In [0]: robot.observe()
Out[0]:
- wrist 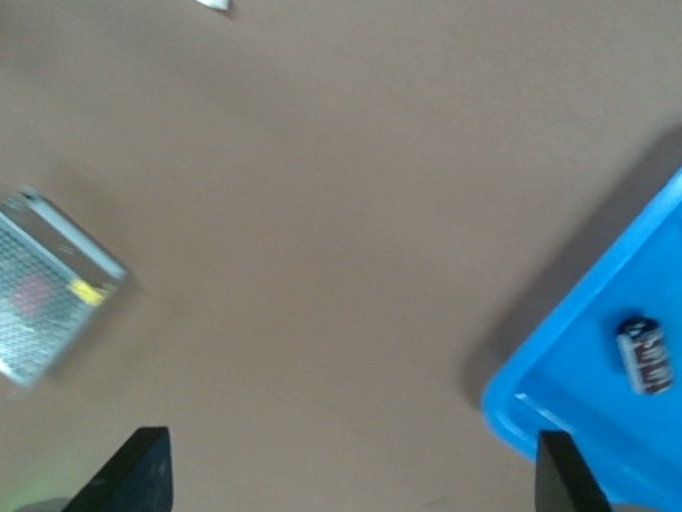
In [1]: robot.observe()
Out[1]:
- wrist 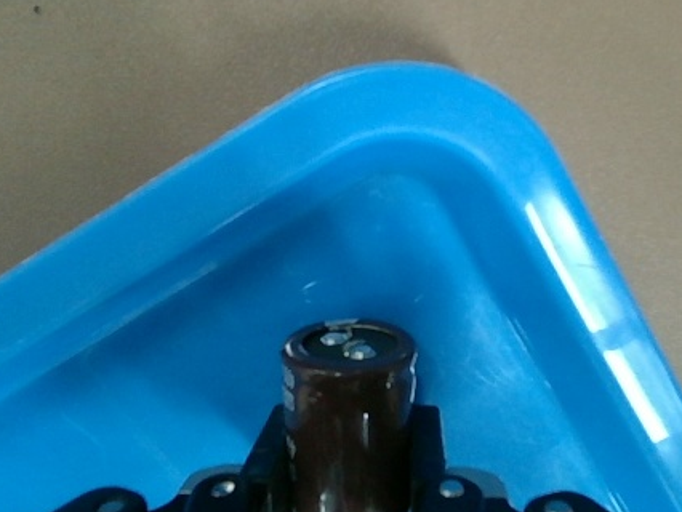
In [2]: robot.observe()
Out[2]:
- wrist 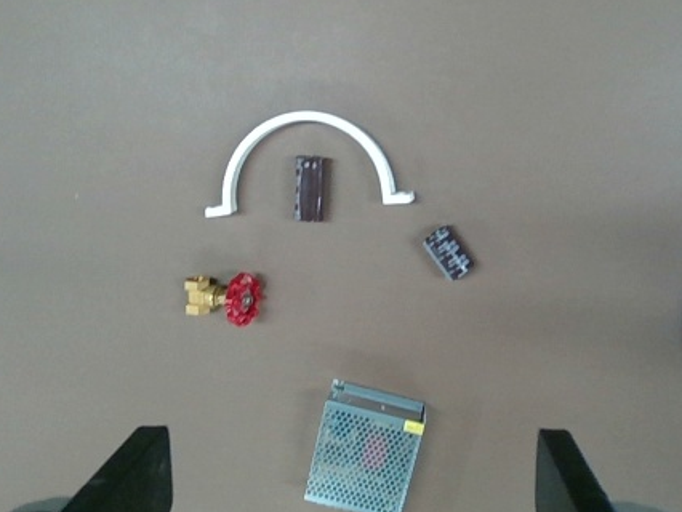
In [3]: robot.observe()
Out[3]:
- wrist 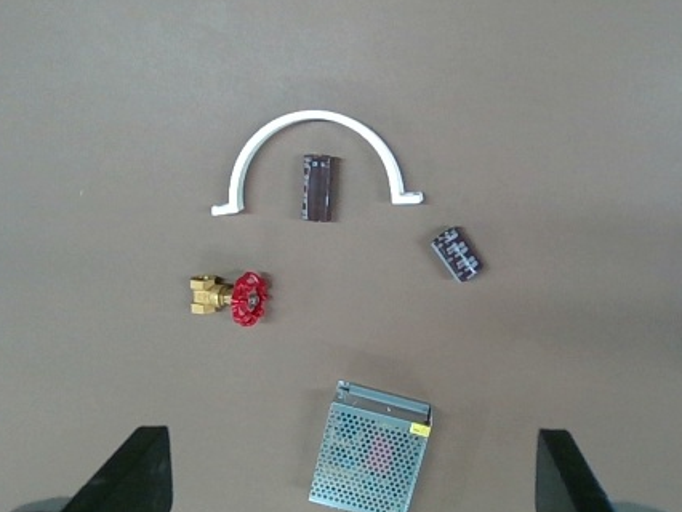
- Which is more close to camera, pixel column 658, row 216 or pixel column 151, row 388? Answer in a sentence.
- That would be pixel column 658, row 216.
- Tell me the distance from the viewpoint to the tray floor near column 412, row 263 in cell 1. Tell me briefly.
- Somewhere near 153 millimetres.
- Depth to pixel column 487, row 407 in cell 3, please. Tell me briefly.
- 623 millimetres or so.
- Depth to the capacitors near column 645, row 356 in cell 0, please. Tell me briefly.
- Looks like 406 millimetres.
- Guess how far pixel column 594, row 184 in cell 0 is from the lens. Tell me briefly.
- 405 millimetres from the camera.
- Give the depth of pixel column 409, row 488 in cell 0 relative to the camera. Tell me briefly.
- About 510 millimetres from the camera.
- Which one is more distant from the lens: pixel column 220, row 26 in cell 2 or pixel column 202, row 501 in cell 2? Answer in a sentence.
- Pixel column 202, row 501 in cell 2 is more distant.
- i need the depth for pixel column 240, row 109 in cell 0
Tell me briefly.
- Around 430 millimetres.
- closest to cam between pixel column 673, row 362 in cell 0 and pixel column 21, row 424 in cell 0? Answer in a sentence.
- That would be pixel column 673, row 362 in cell 0.
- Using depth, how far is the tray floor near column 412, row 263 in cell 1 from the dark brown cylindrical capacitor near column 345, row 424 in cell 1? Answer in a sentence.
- They're about 43 millimetres apart.
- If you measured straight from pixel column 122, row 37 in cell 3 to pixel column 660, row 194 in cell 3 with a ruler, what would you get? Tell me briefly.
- Around 533 millimetres, point to point.
